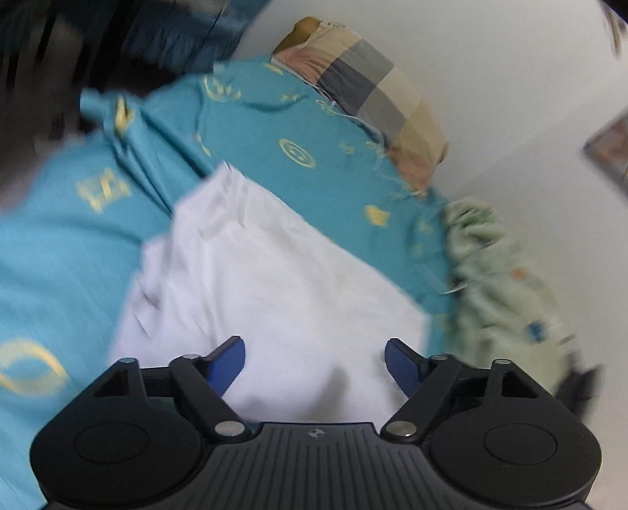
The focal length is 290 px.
> Which sits in front relative to the camera, point <143, 148> or the teal bedsheet located at <66, 255>?
The teal bedsheet located at <66, 255>, it seems.
> Which sits in front relative to the camera, point <233, 57> or point <342, 90>?
Point <342, 90>, it seems.
> Which sits in front relative to the camera, point <478, 294> or point <120, 374>?
Point <120, 374>, it seems.
> Which sits in front relative to the camera, point <100, 219> or point <446, 387>?
Point <446, 387>, it seems.
> Any idea how far point <100, 219> is from the teal bedsheet located at <66, 255>?
4.6 cm
> Estimate, in the real 3D scene, the distance from point <233, 57> to point <478, 294>.
I get 132.3 cm.
